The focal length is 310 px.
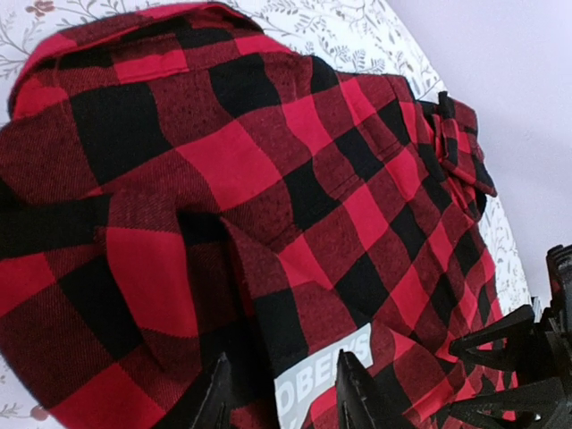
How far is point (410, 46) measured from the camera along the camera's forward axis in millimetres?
395

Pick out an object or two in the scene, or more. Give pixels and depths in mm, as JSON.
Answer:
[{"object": "shirt", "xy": [268, 179], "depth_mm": 159}, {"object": "tag", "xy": [322, 375], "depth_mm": 134}]

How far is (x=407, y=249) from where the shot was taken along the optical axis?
231 mm

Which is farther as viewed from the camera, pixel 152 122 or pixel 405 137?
pixel 405 137

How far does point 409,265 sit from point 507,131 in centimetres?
39.6

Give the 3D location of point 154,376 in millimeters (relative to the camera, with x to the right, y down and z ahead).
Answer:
(-50, 64, 99)

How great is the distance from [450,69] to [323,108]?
1.311ft

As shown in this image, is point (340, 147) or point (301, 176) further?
point (340, 147)

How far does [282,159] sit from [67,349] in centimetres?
14.3

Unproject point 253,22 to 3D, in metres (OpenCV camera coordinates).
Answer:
(-0.020, -0.126, 0.177)

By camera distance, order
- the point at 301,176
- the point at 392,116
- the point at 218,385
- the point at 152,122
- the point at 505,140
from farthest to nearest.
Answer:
the point at 505,140, the point at 392,116, the point at 301,176, the point at 152,122, the point at 218,385

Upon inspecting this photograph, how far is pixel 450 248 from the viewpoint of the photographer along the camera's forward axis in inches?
10.85

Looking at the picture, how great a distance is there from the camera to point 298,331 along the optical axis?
125 mm

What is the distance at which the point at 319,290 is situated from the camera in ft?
0.475

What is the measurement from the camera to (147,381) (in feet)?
0.318

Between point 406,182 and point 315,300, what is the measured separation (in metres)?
0.162

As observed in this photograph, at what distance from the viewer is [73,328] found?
0.085 meters

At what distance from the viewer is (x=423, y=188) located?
271 mm
